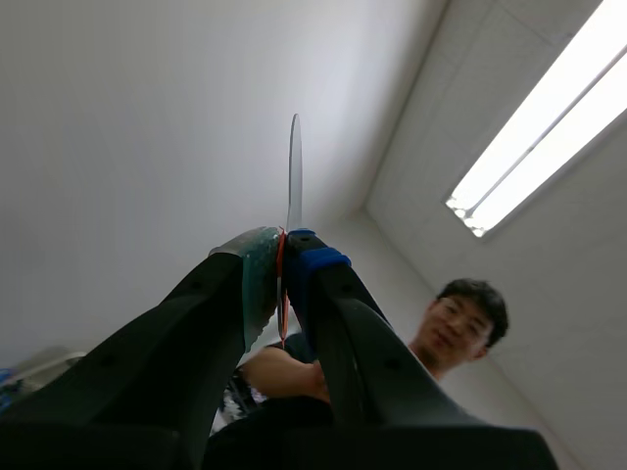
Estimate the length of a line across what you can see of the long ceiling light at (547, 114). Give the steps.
Physical size: about 28.5 cm
Edges: (526, 98), (585, 144)
Apparent size = sqrt((585 - 526)^2 + (144 - 98)^2) = 75 px
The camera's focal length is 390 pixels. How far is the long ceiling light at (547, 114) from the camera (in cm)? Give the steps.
Distance = focal length * physical size / apparent size = 390 * 28.5 / 75 = 148.2 cm
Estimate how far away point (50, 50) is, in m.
0.763
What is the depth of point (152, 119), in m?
1.042
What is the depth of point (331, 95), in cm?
141.6
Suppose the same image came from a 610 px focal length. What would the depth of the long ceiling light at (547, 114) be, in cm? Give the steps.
Distance = focal length * physical size / apparent size = 610 * 28.5 / 75 = 231.8 cm
